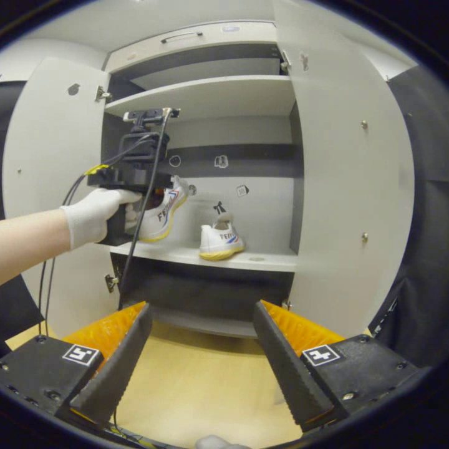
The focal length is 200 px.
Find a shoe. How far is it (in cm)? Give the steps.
Pixel: (222, 242)
Edges: (200, 246), (235, 231)
Size in the image = sqrt((235 - 200)^2 + (246 - 231)^2) = 38 px
Physical size ≈ 8.4 cm
Distance = focal length * physical size / size in the image = 200 * 8.4 / 38 = 44.2 cm
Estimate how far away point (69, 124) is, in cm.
31.7
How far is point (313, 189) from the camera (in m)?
0.267
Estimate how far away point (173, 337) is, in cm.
53.6
